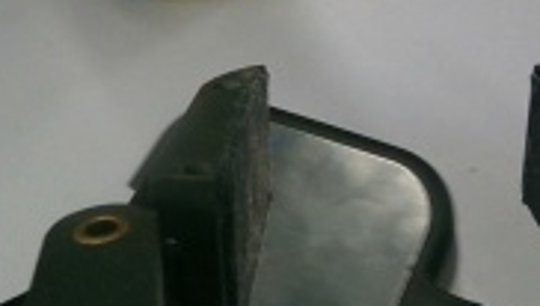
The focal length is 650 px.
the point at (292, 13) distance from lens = 29 cm
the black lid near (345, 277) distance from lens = 13 cm
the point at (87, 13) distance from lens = 33 cm
